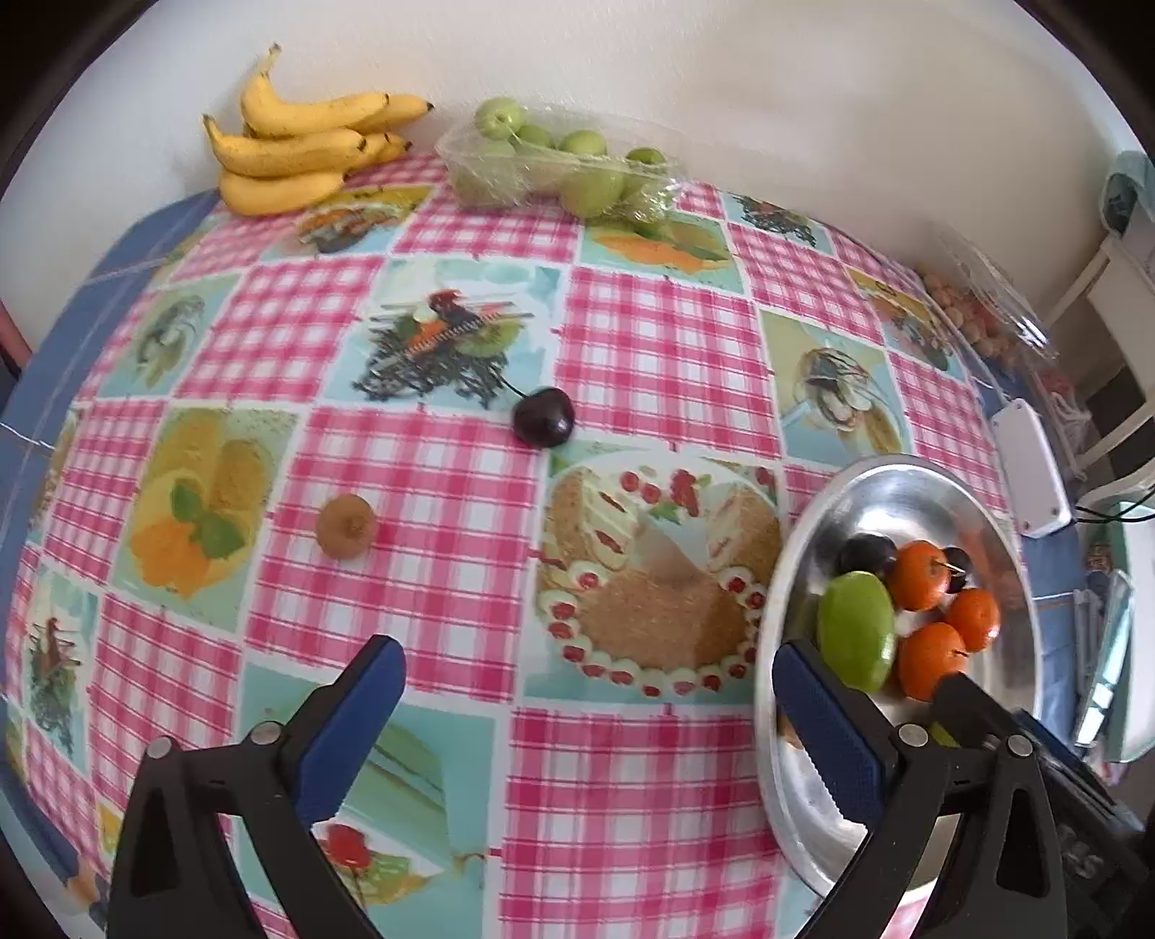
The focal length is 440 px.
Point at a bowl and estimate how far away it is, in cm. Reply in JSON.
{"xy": [888, 485], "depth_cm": 18.9}
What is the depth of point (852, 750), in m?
0.064
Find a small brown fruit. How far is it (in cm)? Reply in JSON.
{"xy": [345, 526], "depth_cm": 15.0}
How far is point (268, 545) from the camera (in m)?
0.160
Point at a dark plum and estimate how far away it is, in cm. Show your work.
Position in the image: (543, 417)
Edge pixels: (511, 417), (574, 408)
Apparent size = sqrt((574 - 511)**2 + (417 - 408)**2) = 64 px
Physical size ~ 2.7 cm
Depth = focal length * physical size / apparent size = 440 * 2.7 / 64 = 18.6 cm
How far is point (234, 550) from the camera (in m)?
0.157
